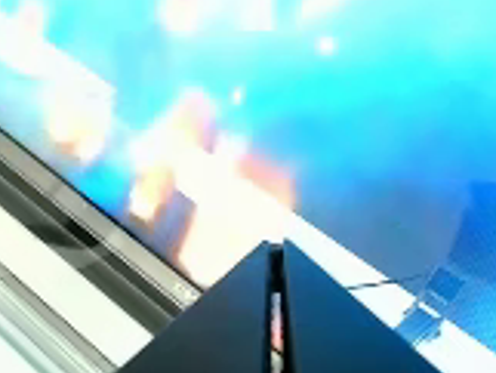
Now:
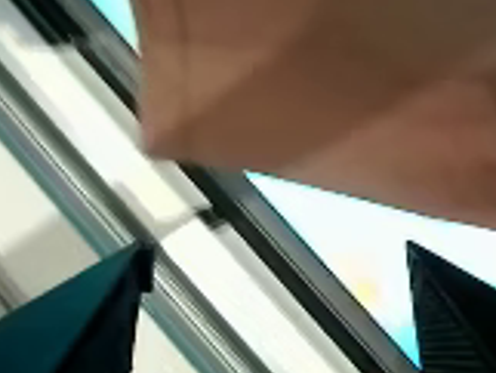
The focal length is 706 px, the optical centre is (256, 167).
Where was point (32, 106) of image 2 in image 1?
[91, 353]
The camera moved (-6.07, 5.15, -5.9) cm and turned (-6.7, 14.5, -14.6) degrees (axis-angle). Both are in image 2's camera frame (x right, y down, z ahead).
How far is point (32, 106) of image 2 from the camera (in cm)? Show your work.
In image 1: (91, 353)
Lens distortion: small
Without the rotation = (91, 353) rotated by (6.7, -14.5, 14.6) degrees = (-143, 207)
Parallax in x = -143 − 32 = -175 px
Pixels from centre = -143 − 256 = -399 px
Depth = (focal length × move right − pixels from centre × move ahead) ÷ parallax = (706 × (-6.07) − (-399) × (-5.9)) ÷ (-175) = (-4285.42 − 2354.1) ÷ (-175) = -6639.52 ÷ (-175) = 37.9 cm
